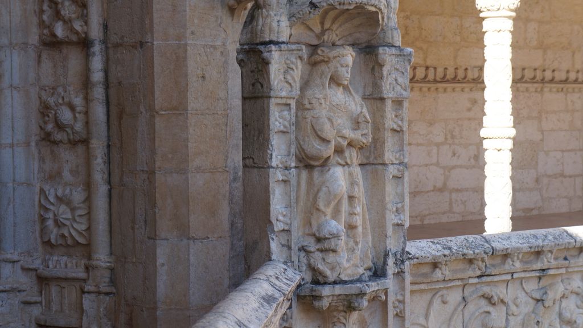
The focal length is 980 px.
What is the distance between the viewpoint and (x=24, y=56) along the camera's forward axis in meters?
5.84

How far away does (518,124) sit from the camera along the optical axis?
10812 millimetres

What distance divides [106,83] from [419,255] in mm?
2045

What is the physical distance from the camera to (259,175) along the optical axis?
13.8ft

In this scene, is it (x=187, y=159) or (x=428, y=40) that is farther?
(x=428, y=40)

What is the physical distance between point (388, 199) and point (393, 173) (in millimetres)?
123

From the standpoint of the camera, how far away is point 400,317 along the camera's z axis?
467cm

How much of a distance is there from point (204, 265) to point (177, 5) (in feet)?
4.71

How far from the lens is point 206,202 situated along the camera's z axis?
545cm

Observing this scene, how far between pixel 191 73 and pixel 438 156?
17.4 ft

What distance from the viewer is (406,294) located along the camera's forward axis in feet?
15.3

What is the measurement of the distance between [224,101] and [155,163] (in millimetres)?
510

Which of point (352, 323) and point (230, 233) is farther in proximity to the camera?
point (230, 233)

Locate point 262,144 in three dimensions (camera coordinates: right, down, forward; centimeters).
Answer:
(-12, -8, 419)

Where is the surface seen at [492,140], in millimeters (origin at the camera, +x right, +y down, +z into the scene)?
(1633, -188, 8008)

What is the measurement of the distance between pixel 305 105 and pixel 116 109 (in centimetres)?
167

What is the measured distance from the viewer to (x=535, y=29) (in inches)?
426

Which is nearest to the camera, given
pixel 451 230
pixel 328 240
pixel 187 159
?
pixel 328 240

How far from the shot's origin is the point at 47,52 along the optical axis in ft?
19.1

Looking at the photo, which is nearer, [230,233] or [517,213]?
[230,233]

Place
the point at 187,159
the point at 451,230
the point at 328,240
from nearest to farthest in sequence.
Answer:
1. the point at 328,240
2. the point at 187,159
3. the point at 451,230

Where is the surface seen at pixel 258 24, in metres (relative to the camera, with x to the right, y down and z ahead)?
(-0.14, -0.59, 4.18)

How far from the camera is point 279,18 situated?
4.19 metres
